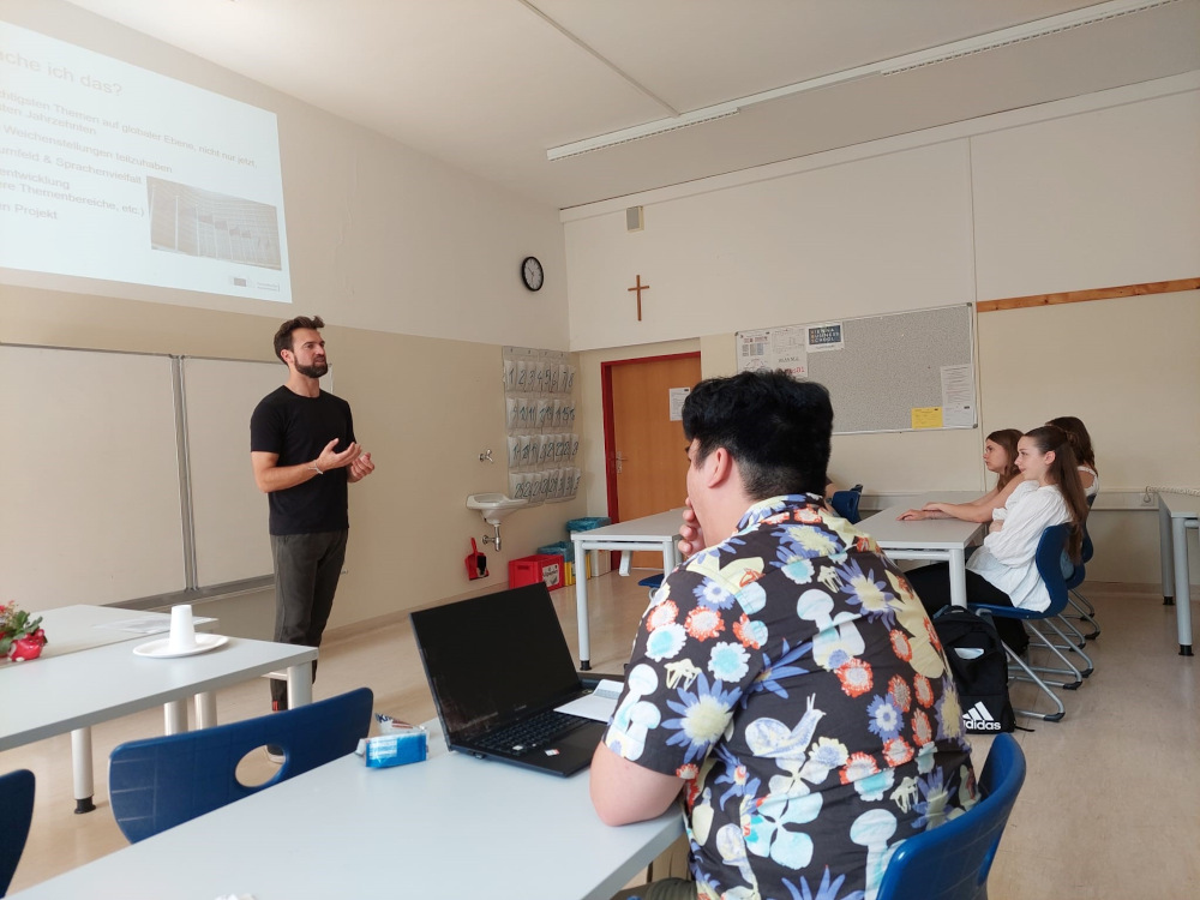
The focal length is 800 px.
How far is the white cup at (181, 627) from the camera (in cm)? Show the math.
Edges: (181, 604), (181, 655)
Real span ≈ 12.9 cm
Apparent span = 655 - 604 = 51 px
Distance from the camera = focal length * real span / apparent span = 800 * 12.9 / 51 = 202.4 cm
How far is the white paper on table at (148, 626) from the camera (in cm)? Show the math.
Edges: (96, 626), (211, 622)
Real span ≈ 34.1 cm
Apparent span = sqrt((211 - 96)^2 + (626 - 622)^2) = 115 px
Distance from the camera = focal length * real span / apparent span = 800 * 34.1 / 115 = 237.2 cm
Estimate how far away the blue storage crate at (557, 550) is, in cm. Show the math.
Edges: (537, 551), (573, 551)
Real span ≈ 31.8 cm
Apparent span = 573 - 537 = 36 px
Distance from the camera = focal length * real span / apparent span = 800 * 31.8 / 36 = 706.7 cm
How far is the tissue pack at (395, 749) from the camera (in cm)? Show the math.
Edges: (363, 755), (427, 743)
Real span ≈ 10.2 cm
Apparent span = sqrt((427 - 363)^2 + (755 - 743)^2) = 65 px
Distance from the camera = focal length * real span / apparent span = 800 * 10.2 / 65 = 125.5 cm
